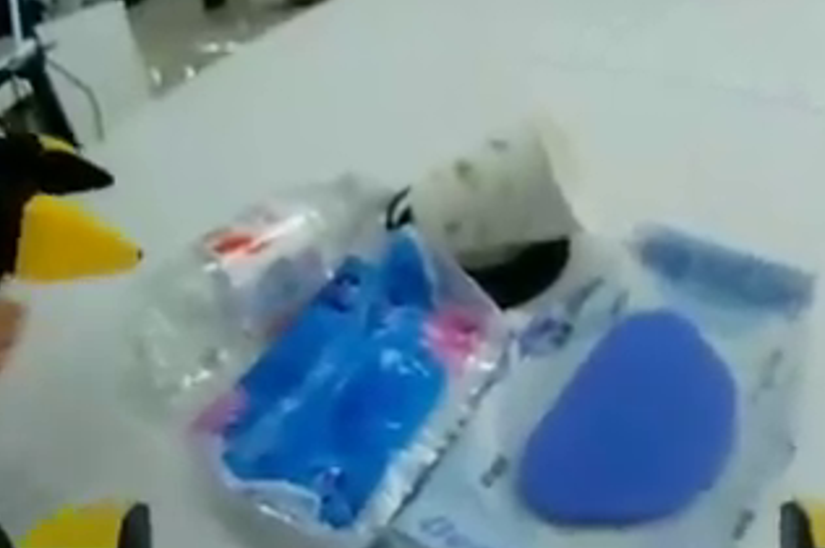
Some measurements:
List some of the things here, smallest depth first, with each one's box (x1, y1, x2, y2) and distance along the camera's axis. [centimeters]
blue silicone pad: [517, 311, 736, 527], 20.9 cm
white paper cup: [407, 120, 580, 266], 25.8 cm
clear plastic bottle: [136, 177, 389, 407], 30.9 cm

